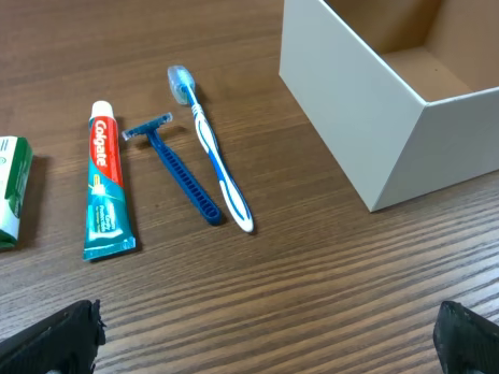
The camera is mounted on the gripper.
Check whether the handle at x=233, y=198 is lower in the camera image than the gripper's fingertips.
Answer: No
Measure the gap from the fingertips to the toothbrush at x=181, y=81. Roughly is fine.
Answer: Around 27 centimeters
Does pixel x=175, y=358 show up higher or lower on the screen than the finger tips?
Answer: Lower
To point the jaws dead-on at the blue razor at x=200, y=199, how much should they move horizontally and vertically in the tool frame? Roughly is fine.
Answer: Left by 5 centimeters, then down by 4 centimeters
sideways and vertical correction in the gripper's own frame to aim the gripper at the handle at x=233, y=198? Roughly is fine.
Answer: Left by 3 centimeters, then down by 4 centimeters
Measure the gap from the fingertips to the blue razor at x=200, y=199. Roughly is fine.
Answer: Around 17 centimeters
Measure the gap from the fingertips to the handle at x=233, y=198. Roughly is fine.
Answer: Around 16 centimeters
